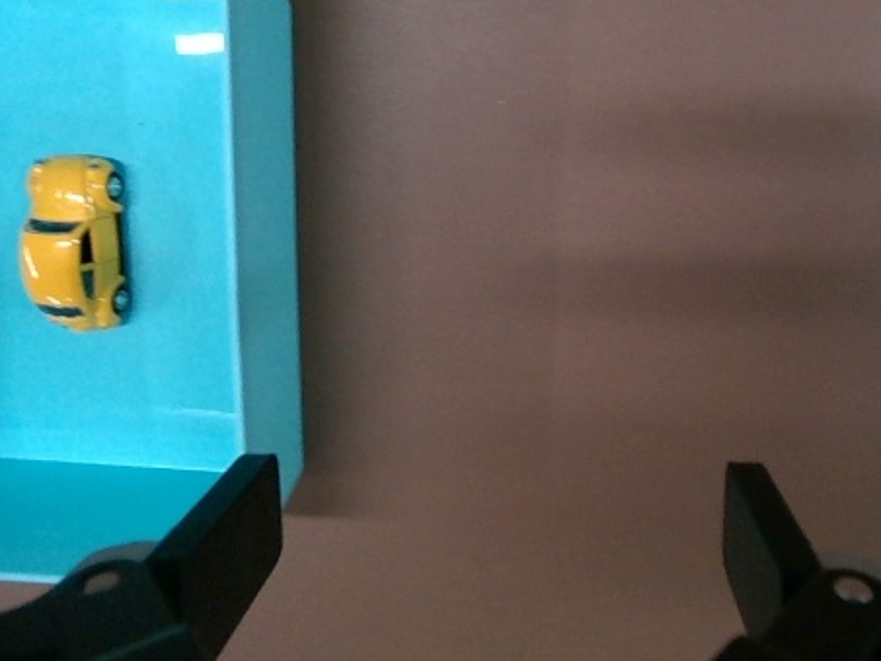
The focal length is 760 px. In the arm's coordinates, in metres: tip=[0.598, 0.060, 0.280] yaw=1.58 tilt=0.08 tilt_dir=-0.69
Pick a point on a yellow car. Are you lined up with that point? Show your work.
Yellow car: at (71, 260)
Going straight down, the gripper lands at: (559, 253)
Error right in the picture ≈ -0.274 m
Error up in the picture ≈ 0.005 m
Picture right, in the arm's axes = (cos(yaw), sin(yaw)) = (cos(1.58), sin(1.58)) = (-0.009, 1.000)
Picture up, in the arm's axes = (-sin(yaw), cos(yaw)) = (-1.000, -0.009)
Move = error right × picture right + error up × picture up = -0.274 × (-0.009, 1.000) + 0.005 × (-1.000, -0.009) = (-0.003, -0.274) m
Target = tip + move = (0.598, 0.060) + (-0.003, -0.274) = (0.595, -0.214) m
Distance to move = √((-0.003)² + (-0.274)²) = 0.274 m
Lined up (within 0.02 m)? 0.274 ≥ 0.02, so no
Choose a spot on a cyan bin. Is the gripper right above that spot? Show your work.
Cyan bin: at (131, 53)
Going straight down, the gripper lands at: (559, 253)
Error right in the picture ≈ -0.247 m
Error up in the picture ≈ 0.120 m
Picture right, in the arm's axes = (cos(yaw), sin(yaw)) = (cos(1.58), sin(1.58)) = (-0.009, 1.000)
Picture up, in the arm's axes = (-sin(yaw), cos(yaw)) = (-1.000, -0.009)
Move = error right × picture right + error up × picture up = -0.247 × (-0.009, 1.000) + 0.120 × (-1.000, -0.009) = (-0.118, -0.248) m
Target = tip + move = (0.598, 0.060) + (-0.118, -0.248) = (0.480, -0.188) m
Distance to move = √((-0.118)² + (-0.248)²) = 0.275 m
Lined up (within 0.02 m)? 0.275 ≥ 0.02, so no
